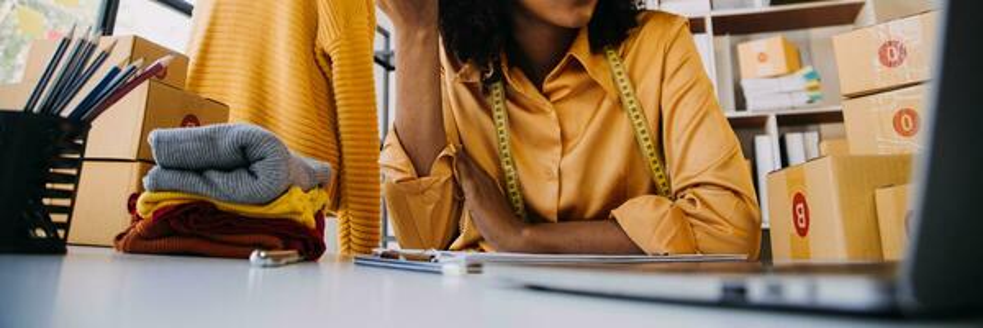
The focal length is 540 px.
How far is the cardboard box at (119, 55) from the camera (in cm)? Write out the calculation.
Edge pixels: (27, 56), (188, 63)
Real size across the view ≈ 32.2 cm
Apparent size = √((188 - 27)² + (63 - 56)²) = 161 px
Depth = focal length × real size / apparent size = 540 × 32.2 / 161 = 108.0 cm
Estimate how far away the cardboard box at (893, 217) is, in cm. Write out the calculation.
Edge pixels: (893, 185), (893, 260)
Real size across the view ≈ 13.2 cm
Apparent size = 260 - 185 = 75 px
Depth = focal length × real size / apparent size = 540 × 13.2 / 75 = 95.0 cm
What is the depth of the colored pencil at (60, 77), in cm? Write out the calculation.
Edge pixels: (92, 30), (45, 114)
Real size across the view ≈ 9.8 cm
Apparent size = √((92 - 45)² + (114 - 30)²) = 96 px
Depth = focal length × real size / apparent size = 540 × 9.8 / 96 = 55.1 cm
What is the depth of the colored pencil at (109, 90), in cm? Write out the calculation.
Edge pixels: (75, 118), (138, 61)
Real size across the view ≈ 8.9 cm
Apparent size = √((138 - 75)² + (118 - 61)²) = 85 px
Depth = focal length × real size / apparent size = 540 × 8.9 / 85 = 56.5 cm
